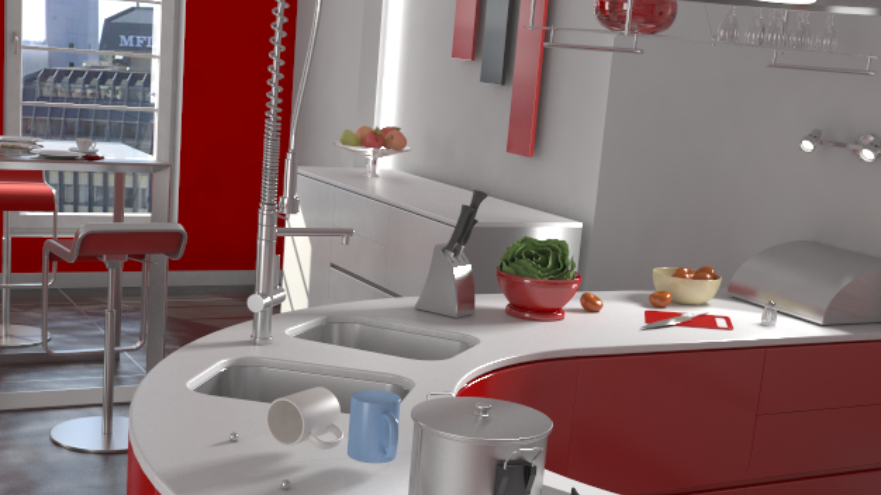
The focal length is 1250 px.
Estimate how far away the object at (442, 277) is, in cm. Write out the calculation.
Opposite edges: (443, 245), (443, 315)
True size ≈ 18.2 cm
Size in pixels = 315 - 245 = 70 px
Depth = focal length × true size / size in pixels = 1250 × 18.2 / 70 = 325.0 cm
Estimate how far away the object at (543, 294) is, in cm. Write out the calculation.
Opposite edges: (497, 277), (580, 282)
True size ≈ 22.1 cm
Size in pixels = √((580 - 497)² + (282 - 277)²) = 83 px
Depth = focal length × true size / size in pixels = 1250 × 22.1 / 83 = 332.8 cm
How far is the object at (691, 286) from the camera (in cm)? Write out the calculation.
Opposite edges: (652, 275), (718, 290)
True size ≈ 19.9 cm
Size in pixels = √((718 - 652)² + (290 - 275)²) = 68 px
Depth = focal length × true size / size in pixels = 1250 × 19.9 / 68 = 365.8 cm
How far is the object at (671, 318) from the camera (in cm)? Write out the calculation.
Opposite edges: (644, 315), (709, 315)
True size ≈ 17.6 cm
Size in pixels = 709 - 644 = 65 px
Depth = focal length × true size / size in pixels = 1250 × 17.6 / 65 = 338.5 cm
